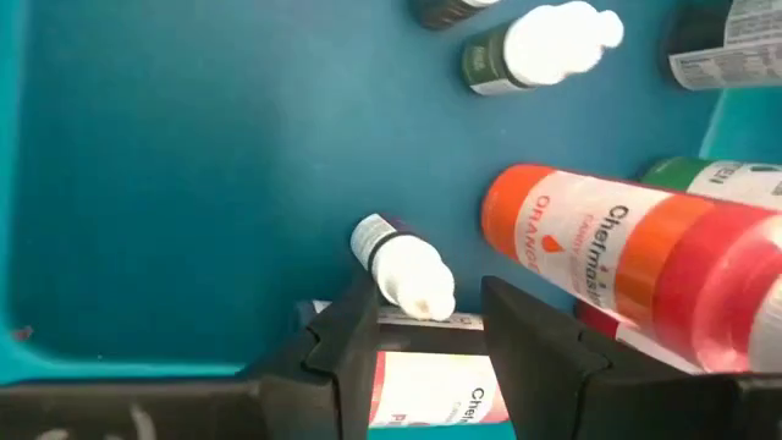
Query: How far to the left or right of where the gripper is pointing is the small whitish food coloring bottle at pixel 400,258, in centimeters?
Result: 0.8 cm left.
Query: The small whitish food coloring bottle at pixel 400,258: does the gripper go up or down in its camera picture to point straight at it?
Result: Up.
